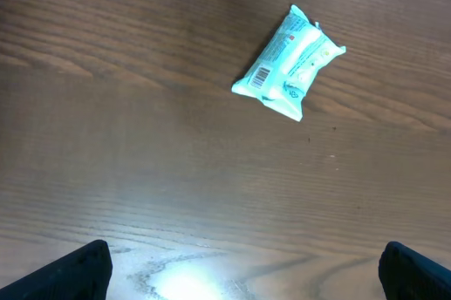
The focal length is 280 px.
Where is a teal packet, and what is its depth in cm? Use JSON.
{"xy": [300, 51], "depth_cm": 31.8}
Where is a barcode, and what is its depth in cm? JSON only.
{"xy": [257, 80], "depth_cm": 30.9}
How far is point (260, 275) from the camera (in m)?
0.341
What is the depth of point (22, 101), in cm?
28.9
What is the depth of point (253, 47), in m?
0.341
